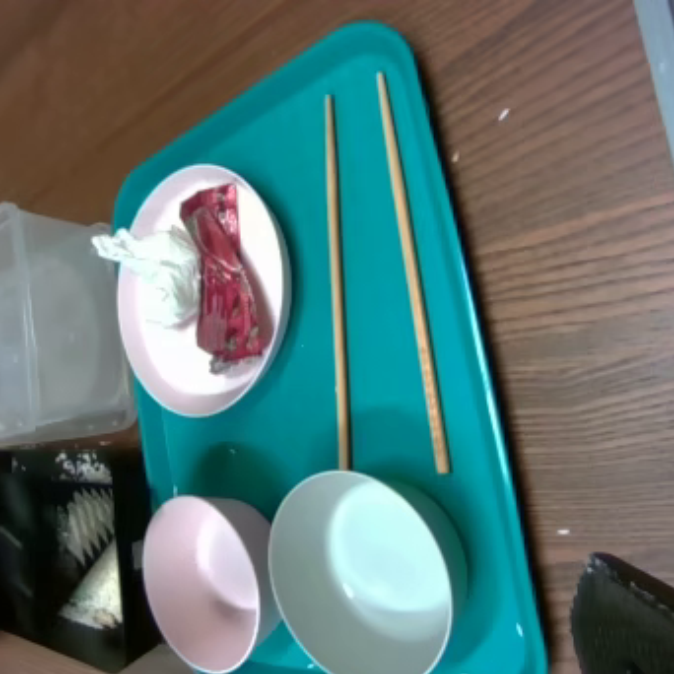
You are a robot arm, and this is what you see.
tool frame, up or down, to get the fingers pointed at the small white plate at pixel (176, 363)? down
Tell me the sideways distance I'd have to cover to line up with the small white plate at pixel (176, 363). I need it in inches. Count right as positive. -2.9
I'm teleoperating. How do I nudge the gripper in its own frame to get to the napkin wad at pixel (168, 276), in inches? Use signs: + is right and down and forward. [-2.9, 2.9, 15.0]
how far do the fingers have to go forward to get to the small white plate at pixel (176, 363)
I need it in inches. 15.3
